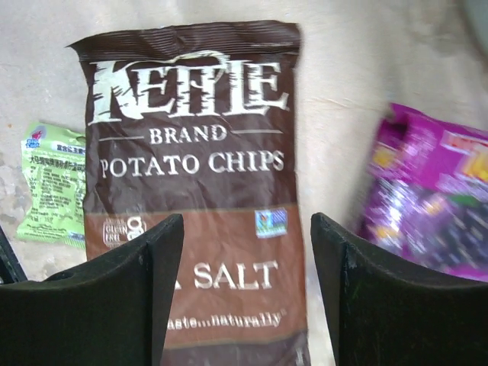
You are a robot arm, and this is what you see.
Input: I need the approach-axis distance from the fingertips to the brown packet at (191, 103). Use inches. Return JSON.
Output: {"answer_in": 3.9}
Input: How long is a straight line from the fingertips to the lime-green packet at (53, 150), in inches? Return JSON.
Output: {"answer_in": 7.4}
Input: Side offset from my fingertips to the brown packet at (191, 103), in inches? Return JSON. Use signs: + is right.
Output: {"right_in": -1.6}
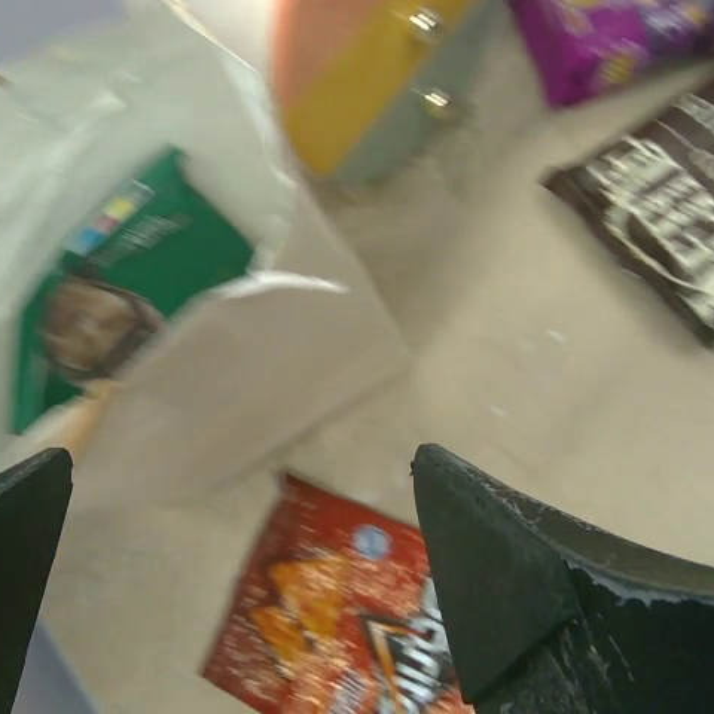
Input: I need the approach-axis distance from the fingertips to the green packet at (156, 244). Use inches. Return JSON.
Output: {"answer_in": 8.3}
Input: How long is a straight line from the fingertips to the purple packet at (589, 45), in inches? Return JSON.
Output: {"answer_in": 17.4}
Input: Side offset from my fingertips to the green packet at (156, 244), in inches? Return JSON. Count right as positive.
Output: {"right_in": -2.4}
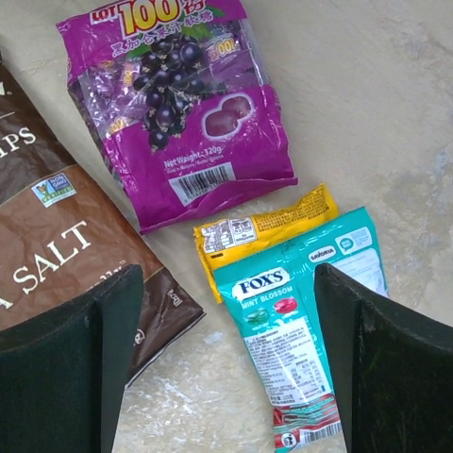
Input: I need the approach-axis distance from the fingertips to the teal packet at (267, 292). Use inches. Return JSON.
Output: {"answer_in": 2.4}
Input: How long is a straight line from the fingertips to the purple packet at (173, 93), in inches? Return JSON.
Output: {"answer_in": 6.1}
Input: Side offset from my fingertips to the yellow-orange packet at (226, 241), in inches? Return JSON. Positive means right.
Output: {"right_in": -0.1}
